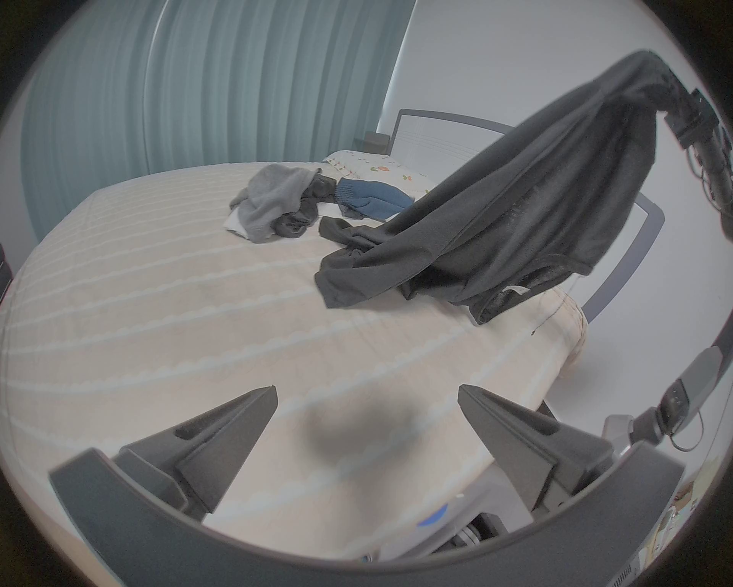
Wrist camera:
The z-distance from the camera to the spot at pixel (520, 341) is 319mm.
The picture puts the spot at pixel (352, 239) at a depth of 349mm.
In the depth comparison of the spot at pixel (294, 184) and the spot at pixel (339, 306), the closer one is the spot at pixel (339, 306).
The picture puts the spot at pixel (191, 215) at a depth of 386mm.
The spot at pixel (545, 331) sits 361mm from the camera.
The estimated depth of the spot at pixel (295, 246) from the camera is 376mm.
